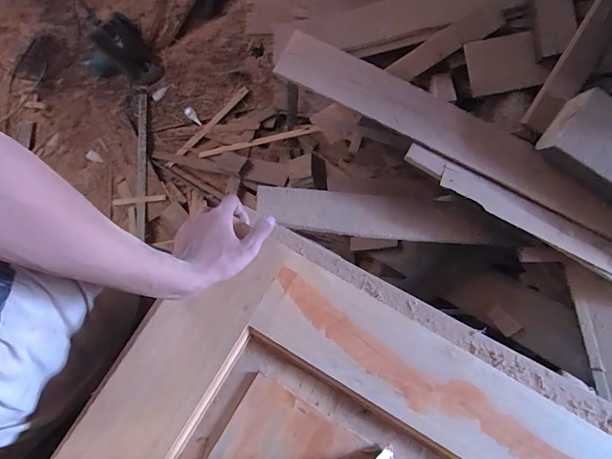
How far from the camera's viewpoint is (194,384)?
425 mm

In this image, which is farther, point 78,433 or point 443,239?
point 443,239

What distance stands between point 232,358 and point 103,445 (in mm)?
153

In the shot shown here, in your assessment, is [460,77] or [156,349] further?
[460,77]

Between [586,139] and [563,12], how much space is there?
0.280 metres

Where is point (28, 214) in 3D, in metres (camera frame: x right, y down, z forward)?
(-0.192, -0.011, 0.262)

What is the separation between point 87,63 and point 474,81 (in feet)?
5.137

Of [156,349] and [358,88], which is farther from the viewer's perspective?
[358,88]

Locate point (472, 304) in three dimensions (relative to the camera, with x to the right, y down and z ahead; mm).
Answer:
(346, 156, 787)

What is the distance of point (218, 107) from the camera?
1.518 metres

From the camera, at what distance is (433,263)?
82.9 cm

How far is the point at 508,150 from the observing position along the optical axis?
2.235 feet

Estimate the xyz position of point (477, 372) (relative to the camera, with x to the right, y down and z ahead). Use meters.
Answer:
(0.191, 0.159, 0.422)

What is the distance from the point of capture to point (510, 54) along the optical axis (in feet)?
2.381

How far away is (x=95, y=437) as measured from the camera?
1.293 ft

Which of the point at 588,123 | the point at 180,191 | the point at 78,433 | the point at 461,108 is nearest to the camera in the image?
the point at 78,433

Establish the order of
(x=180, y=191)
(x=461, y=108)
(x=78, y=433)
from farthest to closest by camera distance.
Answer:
(x=180, y=191) > (x=461, y=108) > (x=78, y=433)

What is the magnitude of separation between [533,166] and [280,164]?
79.6 centimetres

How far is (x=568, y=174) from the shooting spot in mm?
666

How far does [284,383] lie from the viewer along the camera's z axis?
1.401ft

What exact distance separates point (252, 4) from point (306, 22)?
178 mm

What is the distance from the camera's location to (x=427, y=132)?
26.08 inches

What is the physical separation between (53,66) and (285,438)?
1.917 m
